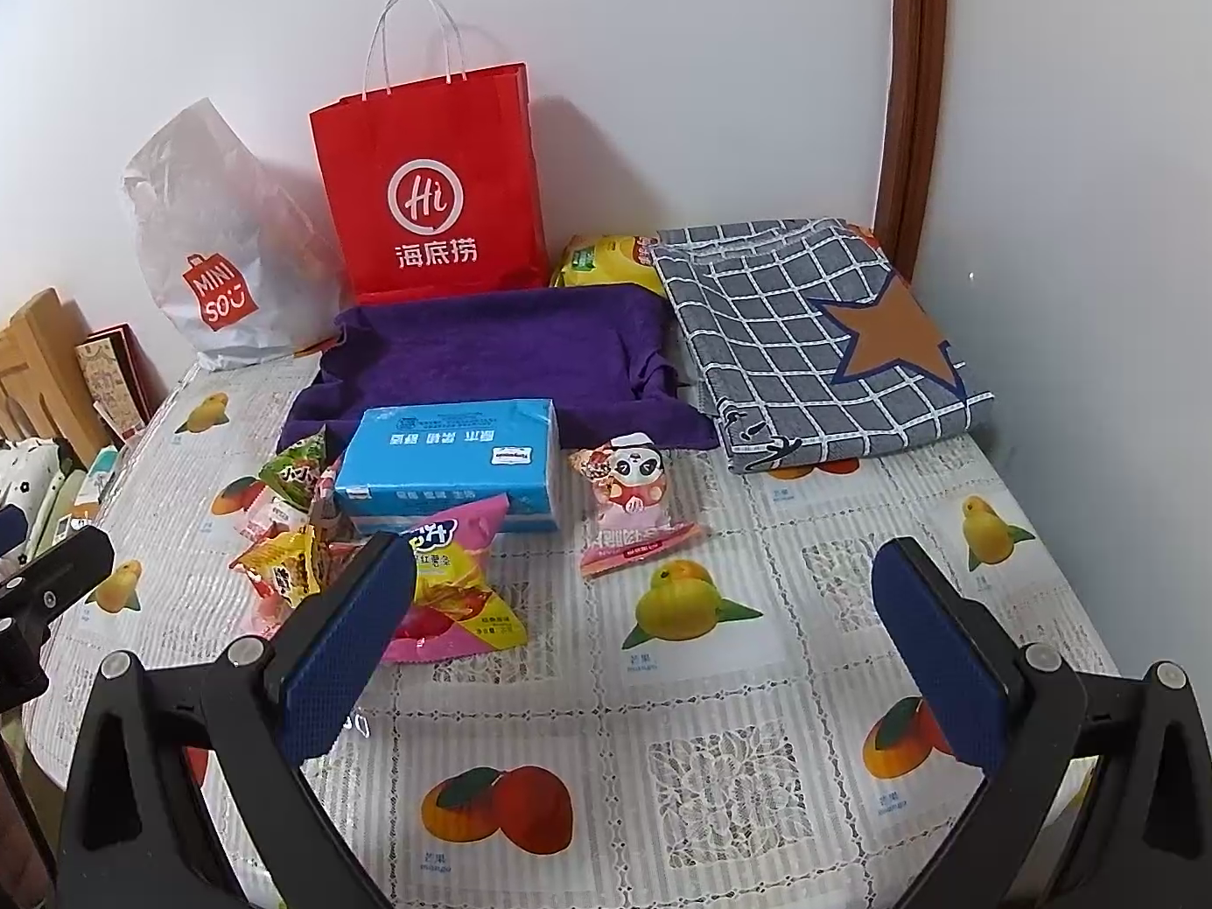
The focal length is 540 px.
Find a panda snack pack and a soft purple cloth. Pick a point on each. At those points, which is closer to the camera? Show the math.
Panda snack pack: pixel (626, 474), depth ≈ 34.6 cm
Soft purple cloth: pixel (582, 347), depth ≈ 53.9 cm
Comparison: 34.6 < 53.9
Closer to the camera: panda snack pack
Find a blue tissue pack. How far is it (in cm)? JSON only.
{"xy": [412, 462], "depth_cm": 34.0}
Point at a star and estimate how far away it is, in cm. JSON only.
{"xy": [888, 328], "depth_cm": 50.2}
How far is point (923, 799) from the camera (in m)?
0.20
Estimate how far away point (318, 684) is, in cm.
6.4
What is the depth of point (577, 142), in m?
0.60
